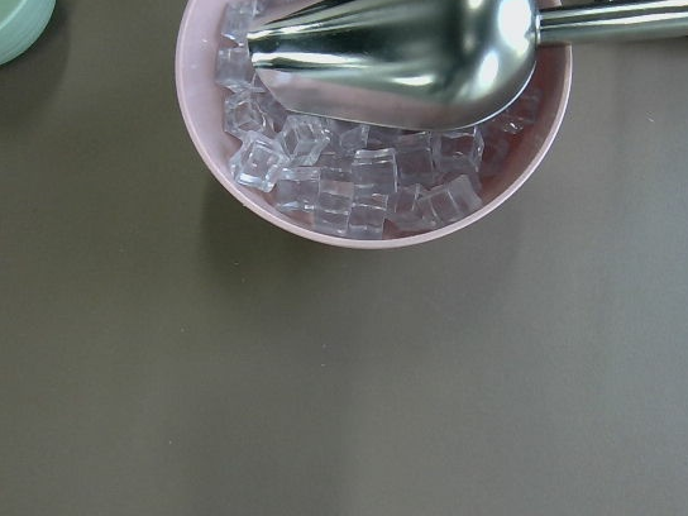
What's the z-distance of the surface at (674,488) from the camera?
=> ~0.338 m.
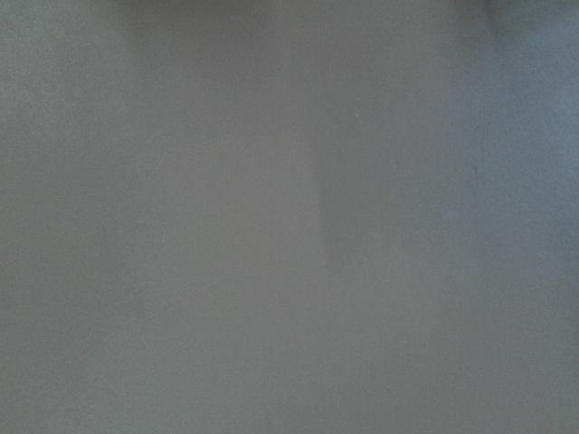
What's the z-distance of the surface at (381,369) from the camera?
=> ~0.348 m.
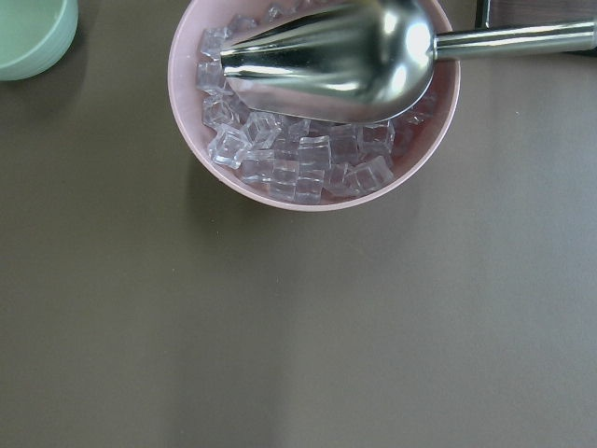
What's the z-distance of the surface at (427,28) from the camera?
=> ~0.277 m.
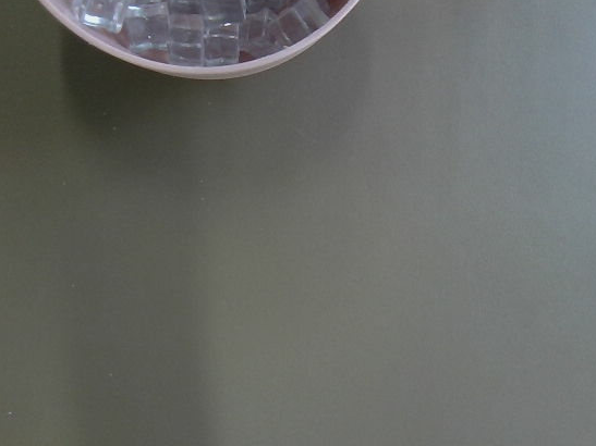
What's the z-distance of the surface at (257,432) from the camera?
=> ~0.345 m.
